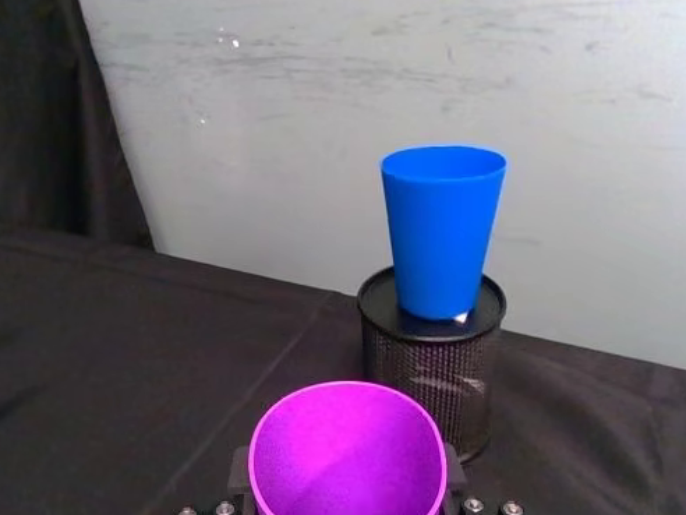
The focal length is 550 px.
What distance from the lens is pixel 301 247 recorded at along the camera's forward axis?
2.925 feet

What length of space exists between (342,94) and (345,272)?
10.81 inches

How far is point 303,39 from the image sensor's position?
0.73 m

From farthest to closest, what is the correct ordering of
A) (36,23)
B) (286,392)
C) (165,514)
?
(36,23), (286,392), (165,514)

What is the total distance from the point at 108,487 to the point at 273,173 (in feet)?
1.96

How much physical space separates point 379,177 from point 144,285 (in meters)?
0.36

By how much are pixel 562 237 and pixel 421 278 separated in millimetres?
450

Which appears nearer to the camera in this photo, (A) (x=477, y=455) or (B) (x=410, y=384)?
(B) (x=410, y=384)

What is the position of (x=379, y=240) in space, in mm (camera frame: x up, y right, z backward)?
(24, 53, -814)

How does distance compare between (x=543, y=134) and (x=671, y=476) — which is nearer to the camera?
(x=671, y=476)

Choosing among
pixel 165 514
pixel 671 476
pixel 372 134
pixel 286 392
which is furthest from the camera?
pixel 372 134

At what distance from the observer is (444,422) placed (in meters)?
0.32

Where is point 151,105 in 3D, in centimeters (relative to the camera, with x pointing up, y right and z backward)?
(25.4, -32.1, -91.0)

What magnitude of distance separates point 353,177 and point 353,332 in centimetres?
37.0

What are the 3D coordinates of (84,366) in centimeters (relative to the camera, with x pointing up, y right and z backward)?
(-8.9, -21.1, -43.0)

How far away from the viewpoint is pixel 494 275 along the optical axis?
75.1 centimetres

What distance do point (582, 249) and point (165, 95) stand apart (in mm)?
662

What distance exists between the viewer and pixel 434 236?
28.0 centimetres

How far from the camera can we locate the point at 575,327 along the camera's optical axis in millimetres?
731

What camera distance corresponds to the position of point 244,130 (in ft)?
2.76

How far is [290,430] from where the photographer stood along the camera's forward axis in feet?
0.51

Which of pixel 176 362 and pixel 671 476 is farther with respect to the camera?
pixel 176 362

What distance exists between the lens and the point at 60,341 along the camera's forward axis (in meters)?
0.46
